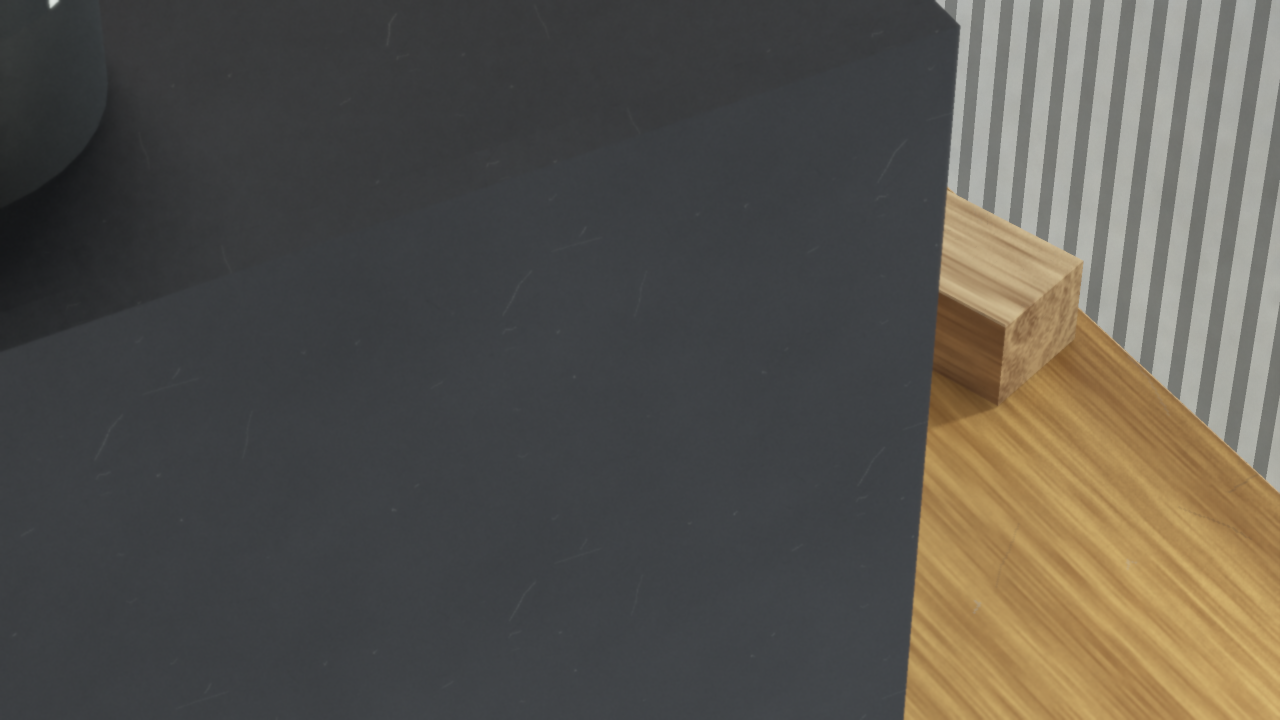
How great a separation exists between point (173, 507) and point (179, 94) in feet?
0.29

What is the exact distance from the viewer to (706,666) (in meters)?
0.91

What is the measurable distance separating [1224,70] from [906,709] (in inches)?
27.26

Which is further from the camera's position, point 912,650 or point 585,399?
point 912,650

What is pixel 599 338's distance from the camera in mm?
817

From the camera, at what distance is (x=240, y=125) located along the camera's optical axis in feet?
2.58

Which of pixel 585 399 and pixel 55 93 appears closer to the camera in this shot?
pixel 55 93

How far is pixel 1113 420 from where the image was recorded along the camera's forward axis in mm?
1192

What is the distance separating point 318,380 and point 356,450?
25 mm

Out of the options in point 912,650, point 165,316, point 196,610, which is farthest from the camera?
point 912,650

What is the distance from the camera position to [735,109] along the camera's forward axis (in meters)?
0.80

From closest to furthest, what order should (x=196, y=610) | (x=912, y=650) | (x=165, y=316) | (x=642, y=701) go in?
(x=165, y=316), (x=196, y=610), (x=642, y=701), (x=912, y=650)

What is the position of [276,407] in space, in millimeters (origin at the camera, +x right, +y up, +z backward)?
(-75, -10, -781)

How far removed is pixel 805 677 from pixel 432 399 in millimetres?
168

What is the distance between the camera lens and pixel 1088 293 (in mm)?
1897

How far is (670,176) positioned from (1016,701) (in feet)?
1.15

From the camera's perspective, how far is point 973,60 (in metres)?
1.91

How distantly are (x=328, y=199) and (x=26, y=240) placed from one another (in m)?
0.06

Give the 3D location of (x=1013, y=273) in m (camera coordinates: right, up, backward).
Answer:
(0.118, 0.027, -1.191)

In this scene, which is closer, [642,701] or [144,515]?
[144,515]

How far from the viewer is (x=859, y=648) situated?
934 millimetres

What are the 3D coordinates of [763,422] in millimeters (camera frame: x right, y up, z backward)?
(28, -14, -862)

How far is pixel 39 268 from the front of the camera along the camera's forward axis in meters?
0.75
